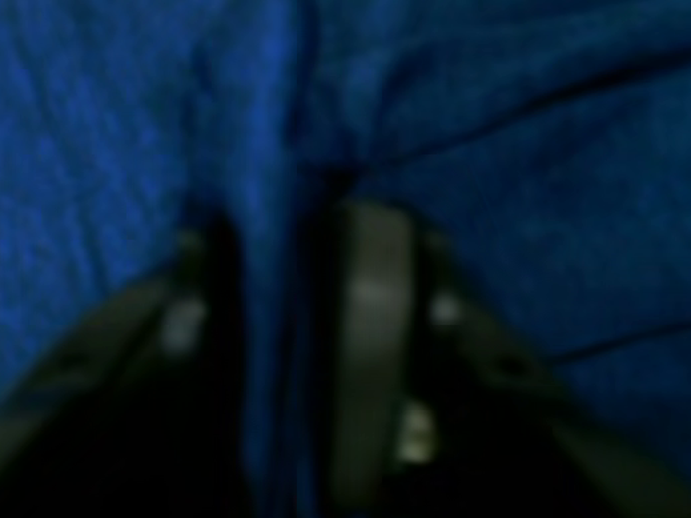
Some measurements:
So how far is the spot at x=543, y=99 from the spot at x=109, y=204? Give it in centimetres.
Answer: 7.5 cm
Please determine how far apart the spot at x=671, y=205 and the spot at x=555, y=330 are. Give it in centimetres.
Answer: 2.8 cm
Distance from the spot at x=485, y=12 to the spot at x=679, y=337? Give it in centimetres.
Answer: 6.3 cm
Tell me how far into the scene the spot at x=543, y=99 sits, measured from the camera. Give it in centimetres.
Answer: 12.2 cm
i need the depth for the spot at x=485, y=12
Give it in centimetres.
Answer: 12.4 cm
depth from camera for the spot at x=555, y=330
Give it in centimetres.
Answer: 12.2 cm
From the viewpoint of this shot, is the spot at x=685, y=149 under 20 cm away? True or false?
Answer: true
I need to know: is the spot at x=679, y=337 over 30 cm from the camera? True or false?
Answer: false
